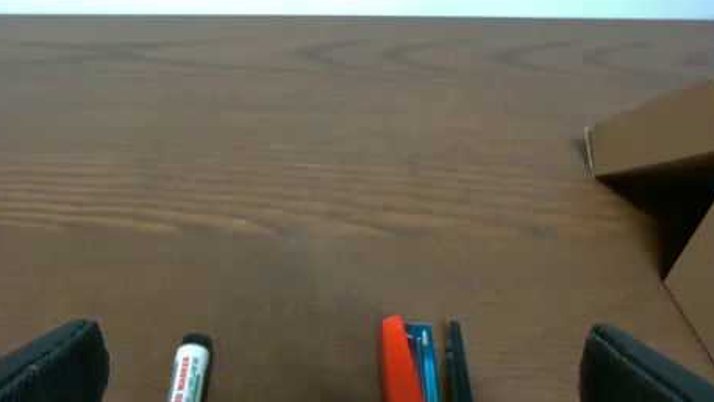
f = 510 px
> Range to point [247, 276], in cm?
The camera is 30.2 centimetres from point [247, 276].
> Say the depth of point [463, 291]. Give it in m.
0.298 metres.
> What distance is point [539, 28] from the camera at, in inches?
It's 22.2 inches away.
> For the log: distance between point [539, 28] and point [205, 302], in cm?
I'd say 47.3 centimetres.
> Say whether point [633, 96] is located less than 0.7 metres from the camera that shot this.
yes
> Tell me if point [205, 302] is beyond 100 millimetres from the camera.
yes
